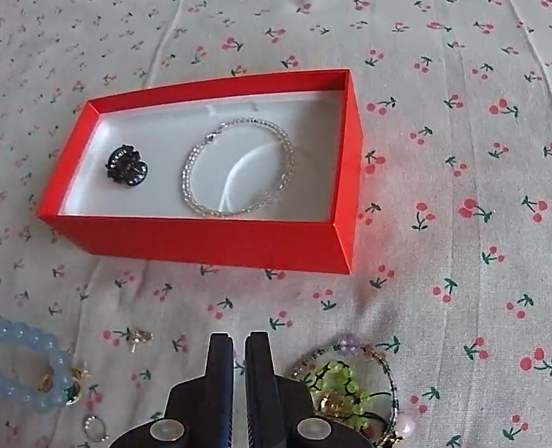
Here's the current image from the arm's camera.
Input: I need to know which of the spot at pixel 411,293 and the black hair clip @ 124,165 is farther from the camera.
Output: black hair clip @ 124,165
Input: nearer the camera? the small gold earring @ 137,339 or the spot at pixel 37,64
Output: small gold earring @ 137,339
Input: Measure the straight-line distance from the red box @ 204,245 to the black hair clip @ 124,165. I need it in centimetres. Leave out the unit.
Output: 7
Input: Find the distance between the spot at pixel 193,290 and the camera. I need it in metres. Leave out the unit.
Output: 0.24
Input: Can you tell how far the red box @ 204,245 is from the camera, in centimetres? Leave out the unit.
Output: 22
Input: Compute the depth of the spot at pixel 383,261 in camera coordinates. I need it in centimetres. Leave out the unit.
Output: 22
